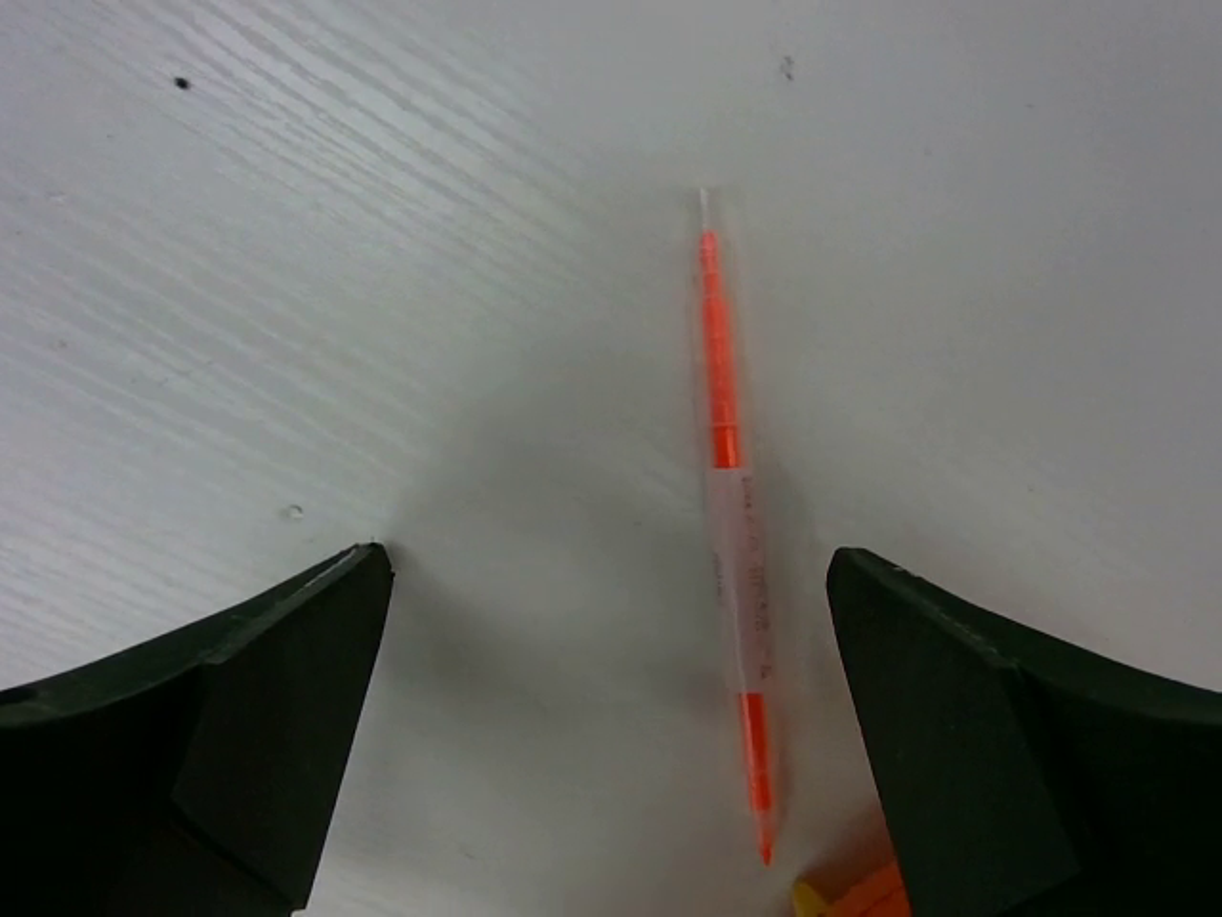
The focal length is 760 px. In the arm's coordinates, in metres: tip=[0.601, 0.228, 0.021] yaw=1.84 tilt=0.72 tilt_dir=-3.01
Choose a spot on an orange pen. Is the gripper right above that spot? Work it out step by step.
Orange pen: pixel (732, 507)
Going straight down, the gripper lands at: (600, 548)
Error right in the picture: about 0.028 m
Error up in the picture: about 0.008 m
Picture right, in the arm's axes = (cos(yaw), sin(yaw)) = (cos(1.84), sin(1.84)) = (-0.266, 0.964)
Picture up, in the arm's axes = (-sin(yaw), cos(yaw)) = (-0.964, -0.266)
Move = error right * picture right + error up * picture up = 0.028 * (-0.266, 0.964) + 0.008 * (-0.964, -0.266) = (-0.015, 0.025) m
Goal = tip + move = (0.601, 0.228) + (-0.015, 0.025) = (0.586, 0.253) m
Distance to move = sqrt((-0.015)^2 + 0.025^2) = 0.029 m
Lined up (within 0.02 m)? 0.029 >= 0.02, so no
